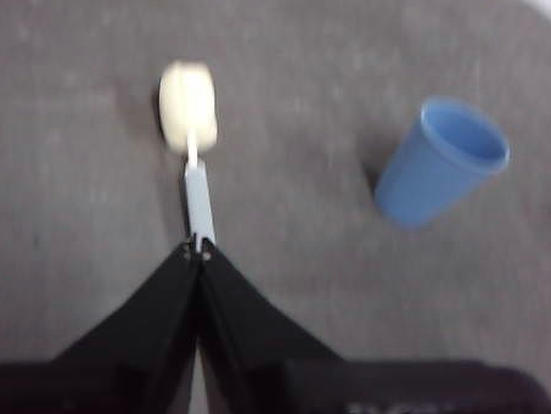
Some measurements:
Operator: Compute the real length of the cup. Answer in a sentence.
Robot: The span of the cup along its longest direction is 130 mm.
